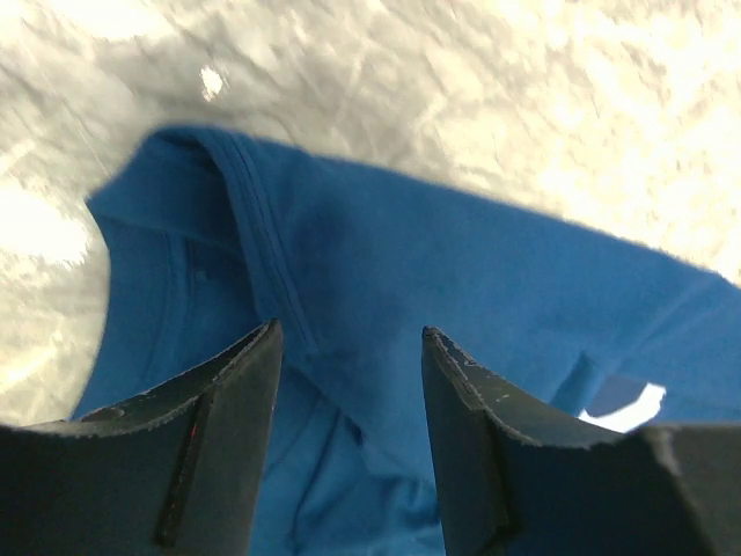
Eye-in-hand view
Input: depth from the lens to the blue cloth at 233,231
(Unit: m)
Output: 0.160
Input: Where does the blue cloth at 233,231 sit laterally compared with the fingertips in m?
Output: left: 0.042
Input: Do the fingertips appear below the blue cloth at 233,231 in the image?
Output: yes
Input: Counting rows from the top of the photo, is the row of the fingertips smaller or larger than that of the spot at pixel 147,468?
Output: smaller
